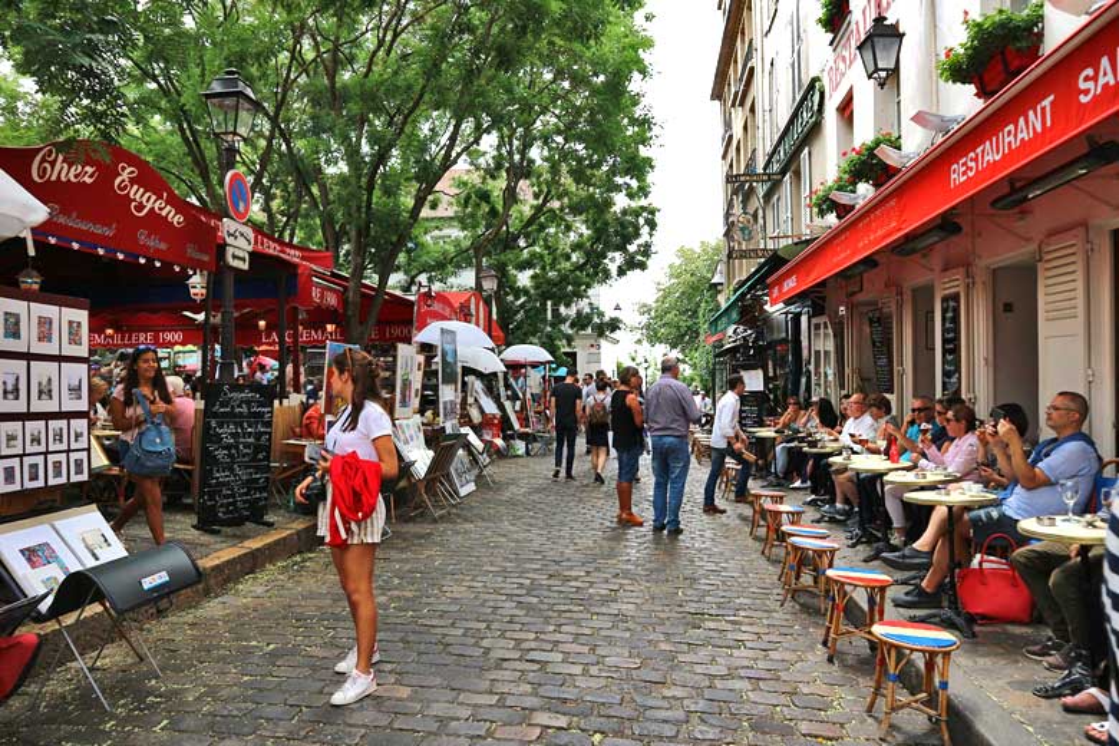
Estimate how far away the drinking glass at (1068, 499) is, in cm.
439.8
